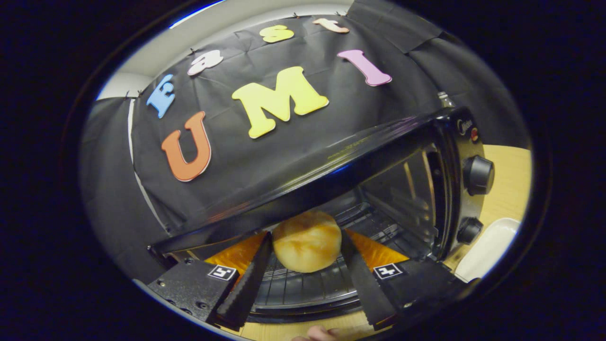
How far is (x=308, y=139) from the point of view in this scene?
55.5 cm

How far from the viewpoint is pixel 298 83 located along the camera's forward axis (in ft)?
1.78

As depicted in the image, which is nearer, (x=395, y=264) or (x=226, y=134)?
(x=395, y=264)

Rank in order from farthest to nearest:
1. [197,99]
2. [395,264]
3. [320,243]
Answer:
[197,99] → [320,243] → [395,264]

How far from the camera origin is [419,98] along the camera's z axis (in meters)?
0.52

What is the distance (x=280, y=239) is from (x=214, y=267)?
0.226ft

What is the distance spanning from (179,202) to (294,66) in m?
0.92

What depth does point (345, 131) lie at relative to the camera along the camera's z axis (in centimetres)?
55.2

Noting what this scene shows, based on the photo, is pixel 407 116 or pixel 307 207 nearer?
pixel 307 207

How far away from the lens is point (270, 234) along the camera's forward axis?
0.14 metres

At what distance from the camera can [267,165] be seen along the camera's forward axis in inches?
21.72

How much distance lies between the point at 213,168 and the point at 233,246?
547 millimetres

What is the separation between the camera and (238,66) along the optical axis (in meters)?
0.51

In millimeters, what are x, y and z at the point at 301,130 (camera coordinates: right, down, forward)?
(-9, -180, 552)

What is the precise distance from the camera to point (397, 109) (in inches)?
21.16

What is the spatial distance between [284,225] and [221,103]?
0.66m

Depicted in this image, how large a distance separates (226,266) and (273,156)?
0.51 m

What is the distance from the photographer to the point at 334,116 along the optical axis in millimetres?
548

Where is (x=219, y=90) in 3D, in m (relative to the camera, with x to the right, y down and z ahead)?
(-0.391, -0.431, 0.523)

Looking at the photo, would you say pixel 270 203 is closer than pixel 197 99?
Yes

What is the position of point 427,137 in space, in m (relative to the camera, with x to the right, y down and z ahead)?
(0.073, -0.024, 0.065)

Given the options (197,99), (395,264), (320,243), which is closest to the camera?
(395,264)

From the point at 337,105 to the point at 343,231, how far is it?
1.831 ft
